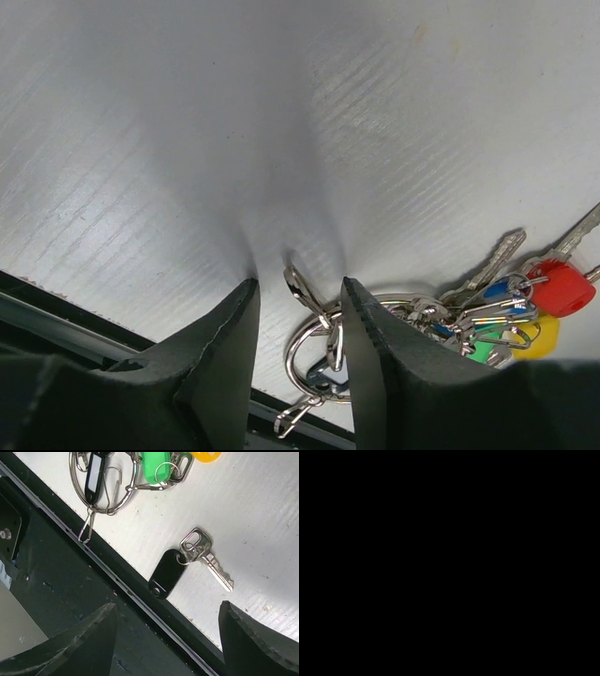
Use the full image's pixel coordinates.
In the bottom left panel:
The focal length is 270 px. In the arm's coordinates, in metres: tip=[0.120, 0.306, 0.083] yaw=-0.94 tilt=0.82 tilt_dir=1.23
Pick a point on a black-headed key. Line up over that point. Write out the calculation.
Black-headed key: pixel (168, 573)
Going straight down, the gripper lands at: (214, 580)
Error right in the image ~ -0.039 m
Error up in the image ~ 0.003 m
Image right, in the arm's axes = (cos(yaw), sin(yaw)) = (cos(-0.94), sin(-0.94)) = (0.590, -0.808)
Image up, in the arm's axes = (-sin(yaw), cos(yaw)) = (0.808, 0.590)
Move = error right * image right + error up * image up = -0.039 * (0.590, -0.808) + 0.003 * (0.808, 0.590) = (-0.021, 0.033) m
New position = tip + move = (0.120, 0.306) + (-0.021, 0.033) = (0.099, 0.339) m
Length of the move = sqrt((-0.021)**2 + 0.033**2) = 0.039 m
Lined up to begin with (within 0.02 m)? 0.039 >= 0.02, so no
